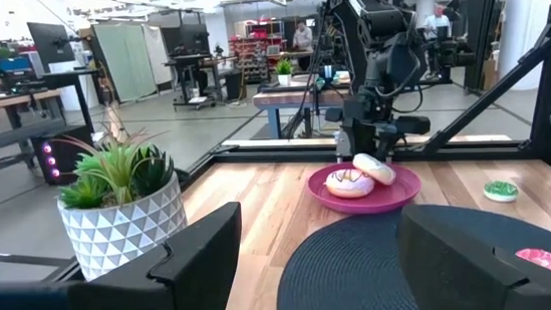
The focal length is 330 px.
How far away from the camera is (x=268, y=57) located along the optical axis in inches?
207.14

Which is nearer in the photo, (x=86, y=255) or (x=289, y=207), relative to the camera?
(x=86, y=255)

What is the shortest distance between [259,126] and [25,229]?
2301 mm

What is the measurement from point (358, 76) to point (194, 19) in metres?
5.263

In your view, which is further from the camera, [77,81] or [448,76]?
[77,81]

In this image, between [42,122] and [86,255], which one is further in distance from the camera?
[42,122]

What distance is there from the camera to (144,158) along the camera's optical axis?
0.393 m

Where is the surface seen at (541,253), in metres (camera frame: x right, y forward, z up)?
(0.320, 0.366, -0.118)

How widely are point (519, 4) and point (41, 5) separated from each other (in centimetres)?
613.8

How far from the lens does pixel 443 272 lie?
2.97 inches

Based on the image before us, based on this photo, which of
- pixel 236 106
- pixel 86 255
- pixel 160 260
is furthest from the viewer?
pixel 236 106

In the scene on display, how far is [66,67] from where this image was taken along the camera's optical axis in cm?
404.5

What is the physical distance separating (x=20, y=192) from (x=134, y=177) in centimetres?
376.5

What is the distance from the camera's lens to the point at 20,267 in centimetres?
208.6

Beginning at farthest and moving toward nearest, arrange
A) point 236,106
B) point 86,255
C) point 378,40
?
point 236,106 → point 378,40 → point 86,255

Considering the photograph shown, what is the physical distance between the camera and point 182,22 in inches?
203.48

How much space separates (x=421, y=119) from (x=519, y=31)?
439.8 cm

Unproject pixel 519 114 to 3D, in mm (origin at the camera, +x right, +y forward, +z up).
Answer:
(2515, 3195, 416)

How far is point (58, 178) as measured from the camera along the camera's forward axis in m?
3.297

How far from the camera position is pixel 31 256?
2174mm

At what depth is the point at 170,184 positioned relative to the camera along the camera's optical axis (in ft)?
1.328

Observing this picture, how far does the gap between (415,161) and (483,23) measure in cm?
416.0

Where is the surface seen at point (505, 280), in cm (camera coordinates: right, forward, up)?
(4.3, 5.7, -2.4)
